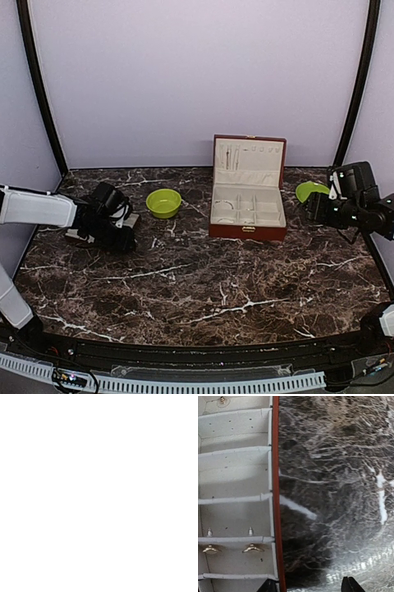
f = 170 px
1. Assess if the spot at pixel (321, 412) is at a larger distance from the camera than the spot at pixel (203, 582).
Yes.
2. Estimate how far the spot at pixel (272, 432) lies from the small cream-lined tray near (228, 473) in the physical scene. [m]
About 0.038 m.
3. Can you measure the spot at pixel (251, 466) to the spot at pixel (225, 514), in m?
About 0.034 m.
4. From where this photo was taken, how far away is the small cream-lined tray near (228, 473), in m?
About 0.099 m.
